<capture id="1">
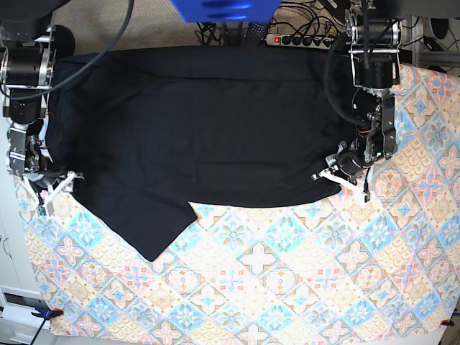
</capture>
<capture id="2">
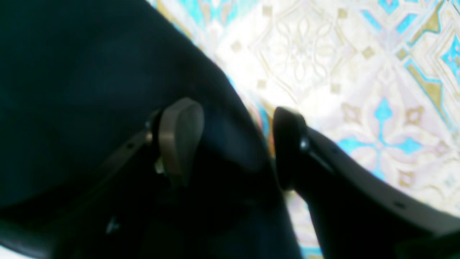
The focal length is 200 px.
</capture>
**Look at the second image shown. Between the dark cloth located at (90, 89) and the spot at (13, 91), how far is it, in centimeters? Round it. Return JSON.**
{"estimate_cm": 5}

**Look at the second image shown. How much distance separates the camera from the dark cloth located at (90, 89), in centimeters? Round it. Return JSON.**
{"estimate_cm": 13}

